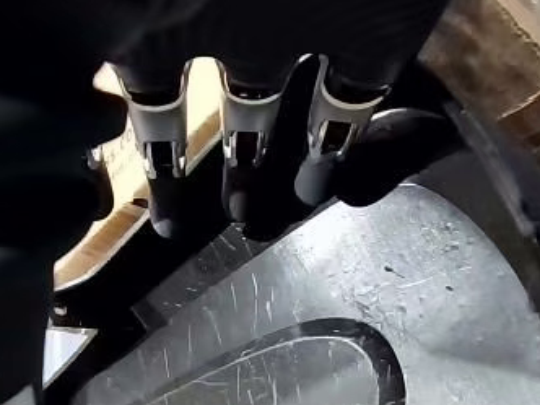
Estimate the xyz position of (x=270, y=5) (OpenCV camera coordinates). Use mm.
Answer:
(0, -28, 83)

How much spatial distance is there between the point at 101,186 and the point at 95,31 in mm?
19

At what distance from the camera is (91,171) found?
0.065 metres

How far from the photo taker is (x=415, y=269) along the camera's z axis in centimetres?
18.2

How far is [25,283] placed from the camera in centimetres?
5.7

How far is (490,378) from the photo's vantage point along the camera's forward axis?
152mm

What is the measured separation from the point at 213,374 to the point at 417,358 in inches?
4.02

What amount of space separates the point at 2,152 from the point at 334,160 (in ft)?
0.363

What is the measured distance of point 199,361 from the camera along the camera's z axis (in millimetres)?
245

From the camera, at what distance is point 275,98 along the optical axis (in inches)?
5.50

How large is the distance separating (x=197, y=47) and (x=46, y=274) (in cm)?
4.8

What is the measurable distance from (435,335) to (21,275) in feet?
0.473

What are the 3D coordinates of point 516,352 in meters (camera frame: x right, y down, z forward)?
(0.071, 0.044, 0.151)

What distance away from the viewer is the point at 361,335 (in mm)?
186

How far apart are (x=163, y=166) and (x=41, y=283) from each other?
0.098 m

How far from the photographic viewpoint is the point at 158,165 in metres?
0.155

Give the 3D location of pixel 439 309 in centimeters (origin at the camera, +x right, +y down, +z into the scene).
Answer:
(5.6, 3.6, 17.2)

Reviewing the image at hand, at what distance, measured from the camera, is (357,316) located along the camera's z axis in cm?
19.1
